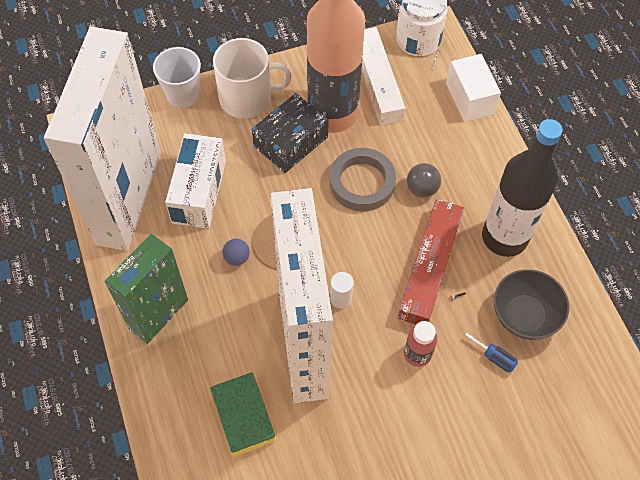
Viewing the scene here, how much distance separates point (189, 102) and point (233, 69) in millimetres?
97

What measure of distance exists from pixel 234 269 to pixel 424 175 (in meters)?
0.34

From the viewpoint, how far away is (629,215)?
2.49 m

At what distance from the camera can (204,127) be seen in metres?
1.50

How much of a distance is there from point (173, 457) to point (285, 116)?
0.57 metres

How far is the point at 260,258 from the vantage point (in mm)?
1377

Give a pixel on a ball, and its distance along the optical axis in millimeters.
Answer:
(236, 252), 1341 millimeters

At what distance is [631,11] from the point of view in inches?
111.66

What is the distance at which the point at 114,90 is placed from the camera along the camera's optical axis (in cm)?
119.2

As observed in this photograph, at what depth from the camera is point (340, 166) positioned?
4.703 feet

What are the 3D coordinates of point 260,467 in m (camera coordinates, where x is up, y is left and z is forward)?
(-0.322, 0.084, 1.230)

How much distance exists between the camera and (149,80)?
269.3 centimetres

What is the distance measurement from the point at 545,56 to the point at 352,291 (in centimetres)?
171.1

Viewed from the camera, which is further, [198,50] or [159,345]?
[198,50]

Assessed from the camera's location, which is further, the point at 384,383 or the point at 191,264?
the point at 191,264

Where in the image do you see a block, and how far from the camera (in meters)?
[473,87], 1.461 meters

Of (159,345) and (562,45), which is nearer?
(159,345)

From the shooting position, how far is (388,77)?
1502mm

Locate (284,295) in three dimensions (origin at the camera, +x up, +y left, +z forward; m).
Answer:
(-0.065, 0.042, 1.020)
